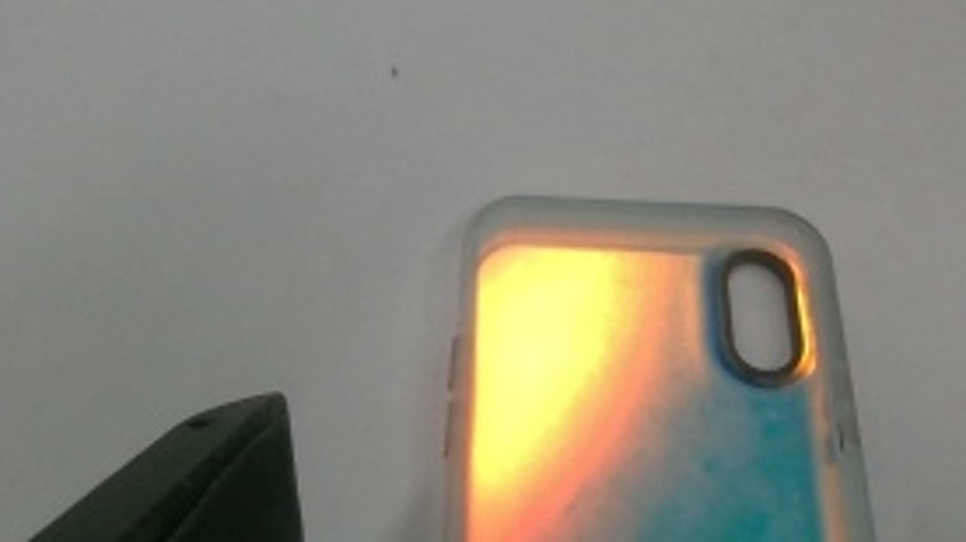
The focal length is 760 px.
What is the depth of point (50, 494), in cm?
13.2
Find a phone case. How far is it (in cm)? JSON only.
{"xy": [656, 536], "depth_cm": 13.9}
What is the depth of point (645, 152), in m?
0.17
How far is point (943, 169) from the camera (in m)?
0.18
